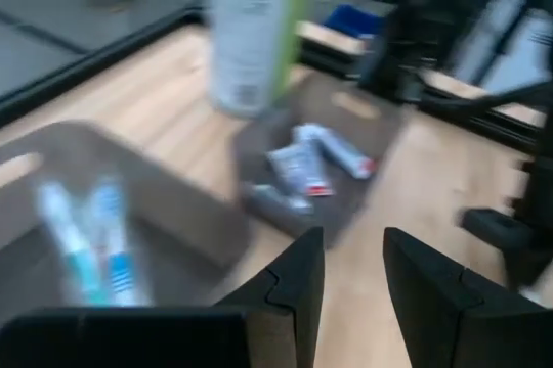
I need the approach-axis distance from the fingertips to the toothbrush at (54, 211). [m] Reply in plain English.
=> The approach depth from the fingertips to the toothbrush at (54, 211) is about 0.133 meters.
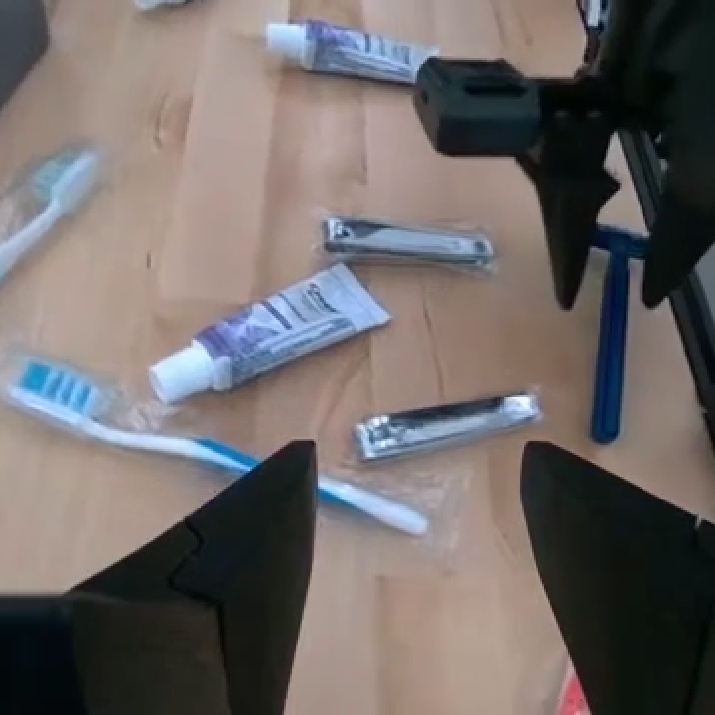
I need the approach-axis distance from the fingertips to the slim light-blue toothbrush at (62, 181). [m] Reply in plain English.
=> The approach depth from the fingertips to the slim light-blue toothbrush at (62, 181) is about 0.195 meters.
